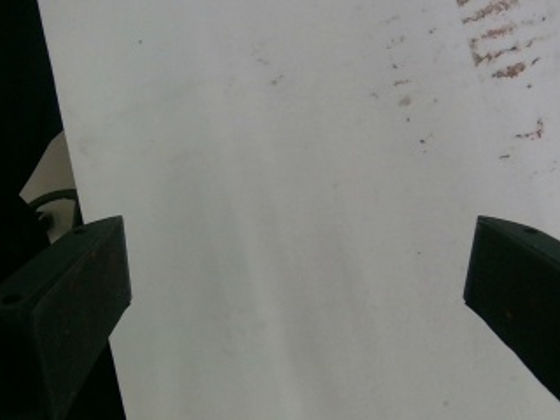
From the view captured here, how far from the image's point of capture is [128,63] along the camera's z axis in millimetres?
209

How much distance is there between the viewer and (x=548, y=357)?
0.246 feet

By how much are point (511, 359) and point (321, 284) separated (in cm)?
10.0

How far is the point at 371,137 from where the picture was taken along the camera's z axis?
7.89 inches

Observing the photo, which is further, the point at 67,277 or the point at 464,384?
the point at 464,384

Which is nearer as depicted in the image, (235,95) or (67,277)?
(67,277)

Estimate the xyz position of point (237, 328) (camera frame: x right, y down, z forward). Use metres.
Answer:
(-0.023, 0.062, 0.200)

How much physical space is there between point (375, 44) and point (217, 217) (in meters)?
0.124

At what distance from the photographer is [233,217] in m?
0.202

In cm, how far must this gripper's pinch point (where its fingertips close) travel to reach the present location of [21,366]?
7.3

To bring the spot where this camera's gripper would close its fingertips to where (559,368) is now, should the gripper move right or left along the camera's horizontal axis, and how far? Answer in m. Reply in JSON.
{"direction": "right", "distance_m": 0.049}

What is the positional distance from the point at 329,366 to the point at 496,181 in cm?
12.7

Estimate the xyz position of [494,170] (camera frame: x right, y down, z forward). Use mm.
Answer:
(108, -20, 197)

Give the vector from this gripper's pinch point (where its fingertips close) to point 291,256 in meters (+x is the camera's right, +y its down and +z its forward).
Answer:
(0.002, 0.018, 0.087)

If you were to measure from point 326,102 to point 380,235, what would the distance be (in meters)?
0.075

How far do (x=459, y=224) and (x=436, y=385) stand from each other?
0.269 ft

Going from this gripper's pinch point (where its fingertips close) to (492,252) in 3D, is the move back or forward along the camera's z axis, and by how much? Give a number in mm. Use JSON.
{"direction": "back", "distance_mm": 25}

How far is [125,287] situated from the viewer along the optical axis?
3.75 inches

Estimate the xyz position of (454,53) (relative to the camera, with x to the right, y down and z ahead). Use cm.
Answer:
(9.0, -8.1, 20.0)

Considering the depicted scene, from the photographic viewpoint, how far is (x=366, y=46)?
0.203 meters

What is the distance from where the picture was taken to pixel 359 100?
20.2 centimetres

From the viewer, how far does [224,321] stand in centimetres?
20.0

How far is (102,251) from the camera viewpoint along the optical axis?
82mm

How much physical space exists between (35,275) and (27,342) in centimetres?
1.3

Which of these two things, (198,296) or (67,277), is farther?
(198,296)
